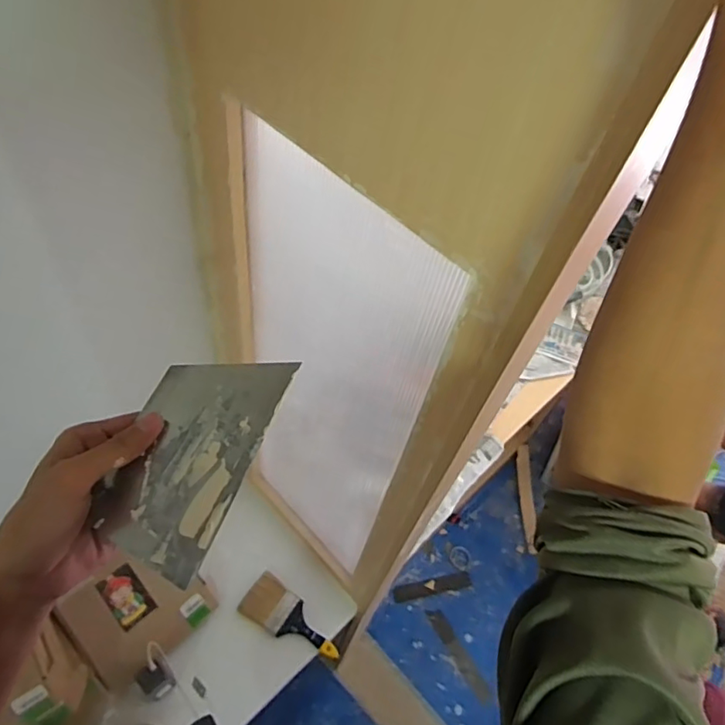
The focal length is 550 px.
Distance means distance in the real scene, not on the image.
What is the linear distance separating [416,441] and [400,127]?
0.40m

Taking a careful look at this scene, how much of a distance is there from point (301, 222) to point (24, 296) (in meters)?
0.43

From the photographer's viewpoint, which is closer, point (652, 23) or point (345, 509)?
point (652, 23)

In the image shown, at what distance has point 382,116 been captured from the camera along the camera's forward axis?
1.586 feet

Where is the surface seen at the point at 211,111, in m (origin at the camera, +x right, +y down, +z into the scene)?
(-0.188, -0.313, 0.689)

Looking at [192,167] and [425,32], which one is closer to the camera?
[425,32]

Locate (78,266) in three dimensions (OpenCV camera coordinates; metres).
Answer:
(-0.439, -0.149, 0.853)

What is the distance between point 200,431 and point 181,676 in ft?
3.74

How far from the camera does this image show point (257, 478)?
56.07 inches

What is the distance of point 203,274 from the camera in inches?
37.50

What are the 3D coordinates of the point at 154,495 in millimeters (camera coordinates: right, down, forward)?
(-121, 77, 322)

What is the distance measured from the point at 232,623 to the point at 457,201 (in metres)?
1.19

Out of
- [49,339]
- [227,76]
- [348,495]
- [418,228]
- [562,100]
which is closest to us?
[562,100]

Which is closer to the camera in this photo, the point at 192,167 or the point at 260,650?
the point at 192,167

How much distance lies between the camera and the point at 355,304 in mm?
726

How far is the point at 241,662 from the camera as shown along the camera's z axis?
49.98 inches

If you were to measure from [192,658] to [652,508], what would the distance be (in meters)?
1.26

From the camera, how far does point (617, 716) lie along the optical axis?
0.23 meters

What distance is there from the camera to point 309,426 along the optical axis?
3.478 feet

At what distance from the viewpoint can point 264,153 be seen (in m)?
0.68

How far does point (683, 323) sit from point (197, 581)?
128.7 cm

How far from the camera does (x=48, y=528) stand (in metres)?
0.31

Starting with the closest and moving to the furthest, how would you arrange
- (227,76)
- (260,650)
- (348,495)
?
(227,76), (348,495), (260,650)
